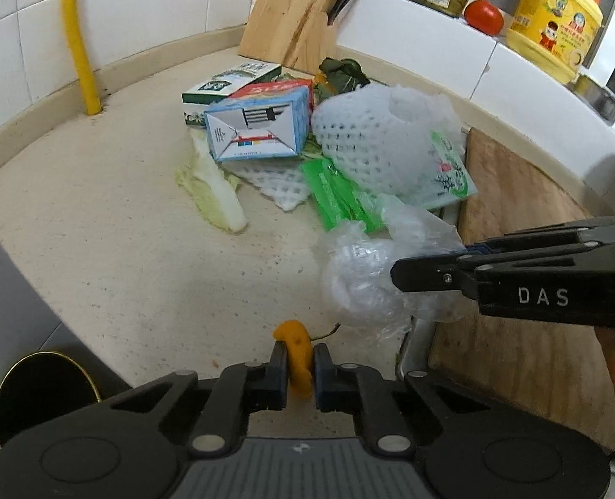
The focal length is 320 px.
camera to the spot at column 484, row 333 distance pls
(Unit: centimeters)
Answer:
Around 17.4 centimeters.
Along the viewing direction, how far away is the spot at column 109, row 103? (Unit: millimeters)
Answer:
Somewhere near 310 millimeters.
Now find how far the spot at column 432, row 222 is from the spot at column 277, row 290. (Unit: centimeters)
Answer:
Around 10.2 centimeters.
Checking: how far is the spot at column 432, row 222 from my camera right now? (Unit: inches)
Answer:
The spot at column 432, row 222 sits about 6.9 inches away.
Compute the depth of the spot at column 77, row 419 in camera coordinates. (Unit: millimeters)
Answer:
Around 53 millimeters.
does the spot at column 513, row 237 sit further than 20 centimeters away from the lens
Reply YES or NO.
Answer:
NO
